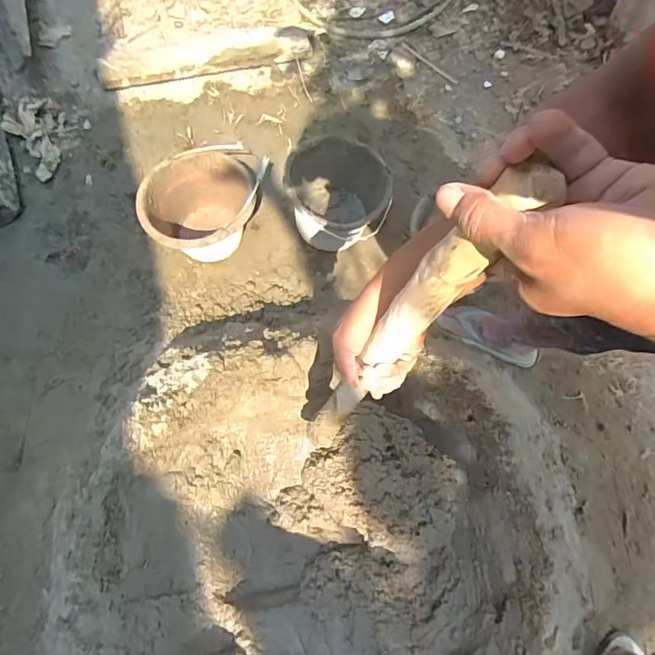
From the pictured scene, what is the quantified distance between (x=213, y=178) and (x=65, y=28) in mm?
1223

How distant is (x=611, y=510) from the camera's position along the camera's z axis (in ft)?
3.508

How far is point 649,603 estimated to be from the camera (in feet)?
3.285

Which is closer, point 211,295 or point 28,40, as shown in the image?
point 211,295

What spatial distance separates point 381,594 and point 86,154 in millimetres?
1567

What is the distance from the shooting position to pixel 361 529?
0.729 meters

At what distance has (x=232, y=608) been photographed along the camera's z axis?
89.8 centimetres

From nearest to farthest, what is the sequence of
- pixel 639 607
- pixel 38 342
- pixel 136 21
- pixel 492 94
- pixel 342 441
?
pixel 342 441 < pixel 639 607 < pixel 38 342 < pixel 492 94 < pixel 136 21

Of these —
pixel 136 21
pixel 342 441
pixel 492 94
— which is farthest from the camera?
pixel 136 21

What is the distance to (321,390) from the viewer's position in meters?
0.951

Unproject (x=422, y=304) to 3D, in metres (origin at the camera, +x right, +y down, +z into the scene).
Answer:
(0.071, -0.017, 0.337)

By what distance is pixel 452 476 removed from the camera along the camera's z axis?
75.4cm

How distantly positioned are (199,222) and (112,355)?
0.475 meters

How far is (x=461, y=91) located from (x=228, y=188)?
91.2 cm

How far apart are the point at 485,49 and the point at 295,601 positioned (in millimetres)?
1857

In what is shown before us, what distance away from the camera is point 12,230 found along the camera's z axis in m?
1.409

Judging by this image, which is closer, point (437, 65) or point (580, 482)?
point (580, 482)

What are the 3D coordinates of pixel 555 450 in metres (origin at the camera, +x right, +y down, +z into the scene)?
(0.555, 0.299, 1.098)

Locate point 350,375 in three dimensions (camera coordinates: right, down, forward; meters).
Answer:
(0.026, 0.053, 0.496)

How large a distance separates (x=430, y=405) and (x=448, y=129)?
1056 mm

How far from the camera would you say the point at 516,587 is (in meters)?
0.787

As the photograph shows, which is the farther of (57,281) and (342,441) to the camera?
(57,281)

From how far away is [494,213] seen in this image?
222 mm
